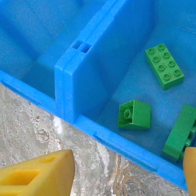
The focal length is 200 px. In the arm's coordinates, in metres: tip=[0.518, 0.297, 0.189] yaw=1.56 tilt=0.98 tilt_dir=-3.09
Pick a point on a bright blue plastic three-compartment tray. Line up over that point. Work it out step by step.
Bright blue plastic three-compartment tray: at (81, 59)
Going straight down, the gripper lands at: (142, 182)
Offset right in the image ≈ -0.048 m
Offset up in the image ≈ 0.099 m
Image right, in the arm's axes = (cos(yaw), sin(yaw)) = (cos(1.56), sin(1.56)) = (0.011, 1.000)
Image up, in the arm's axes = (-sin(yaw), cos(yaw)) = (-1.000, 0.011)
Move = offset right × image right + offset up × image up = -0.048 × (0.011, 1.000) + 0.099 × (-1.000, 0.011) = (-0.100, -0.047) m
Target = tip + move = (0.518, 0.297) + (-0.100, -0.047) = (0.418, 0.250) m
Length of the move = √((-0.100)² + (-0.047)²) = 0.110 m
Lined up to begin with (within 0.02 m)? 0.110 ≥ 0.02, so no
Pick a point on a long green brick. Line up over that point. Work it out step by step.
Long green brick: at (182, 131)
Going straight down, the gripper lands at: (142, 182)
Offset right in the image ≈ 0.049 m
Offset up in the image ≈ 0.048 m
Image right, in the arm's axes = (cos(yaw), sin(yaw)) = (cos(1.56), sin(1.56)) = (0.011, 1.000)
Image up, in the arm's axes = (-sin(yaw), cos(yaw)) = (-1.000, 0.011)
Move = offset right × image right + offset up × image up = 0.049 × (0.011, 1.000) + 0.048 × (-1.000, 0.011) = (-0.047, 0.050) m
Target = tip + move = (0.518, 0.297) + (-0.047, 0.050) = (0.471, 0.347) m
Length of the move = √((-0.047)² + 0.050²) = 0.069 m
Lined up to begin with (within 0.02 m)? 0.069 ≥ 0.02, so no
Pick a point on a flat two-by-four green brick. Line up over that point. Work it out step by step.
Flat two-by-four green brick: at (164, 66)
Going straight down, the gripper lands at: (142, 182)
Offset right in the image ≈ 0.040 m
Offset up in the image ≈ 0.144 m
Image right, in the arm's axes = (cos(yaw), sin(yaw)) = (cos(1.56), sin(1.56)) = (0.011, 1.000)
Image up, in the arm's axes = (-sin(yaw), cos(yaw)) = (-1.000, 0.011)
Move = offset right × image right + offset up × image up = 0.040 × (0.011, 1.000) + 0.144 × (-1.000, 0.011) = (-0.144, 0.042) m
Target = tip + move = (0.518, 0.297) + (-0.144, 0.042) = (0.374, 0.339) m
Length of the move = √((-0.144)² + 0.042²) = 0.150 m
Lined up to begin with (within 0.02 m)? 0.150 ≥ 0.02, so no
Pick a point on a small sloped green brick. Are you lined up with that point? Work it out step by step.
Small sloped green brick: at (134, 115)
Going straight down, the gripper lands at: (142, 182)
Offset right in the image ≈ -0.005 m
Offset up in the image ≈ 0.071 m
Image right, in the arm's axes = (cos(yaw), sin(yaw)) = (cos(1.56), sin(1.56)) = (0.011, 1.000)
Image up, in the arm's axes = (-sin(yaw), cos(yaw)) = (-1.000, 0.011)
Move = offset right × image right + offset up × image up = -0.005 × (0.011, 1.000) + 0.071 × (-1.000, 0.011) = (-0.071, -0.004) m
Target = tip + move = (0.518, 0.297) + (-0.071, -0.004) = (0.447, 0.293) m
Length of the move = √((-0.071)² + (-0.004)²) = 0.071 m
Lined up (within 0.02 m)? 0.071 ≥ 0.02, so no
